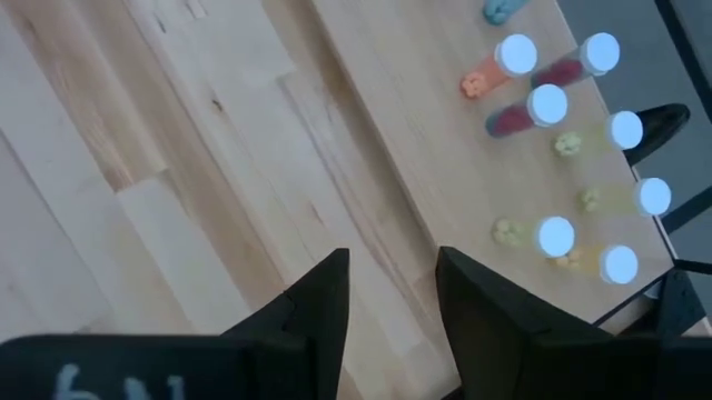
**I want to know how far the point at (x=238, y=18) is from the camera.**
Approximately 30.2 centimeters

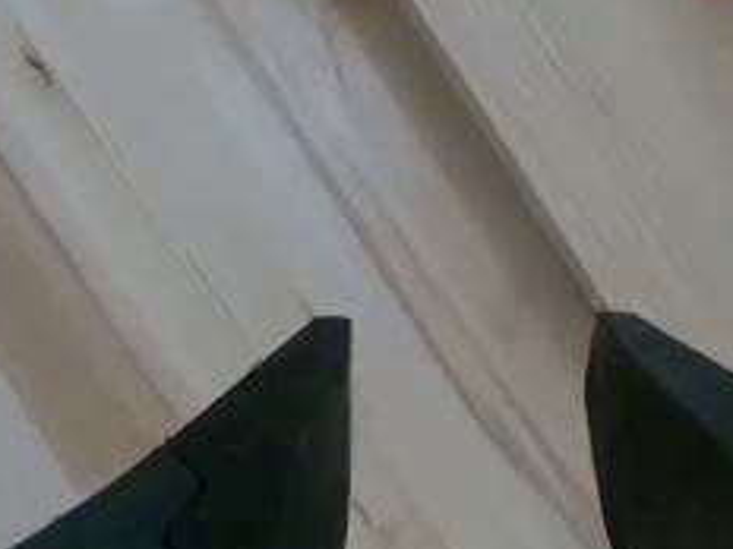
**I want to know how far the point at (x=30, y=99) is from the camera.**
Approximately 31.3 centimeters

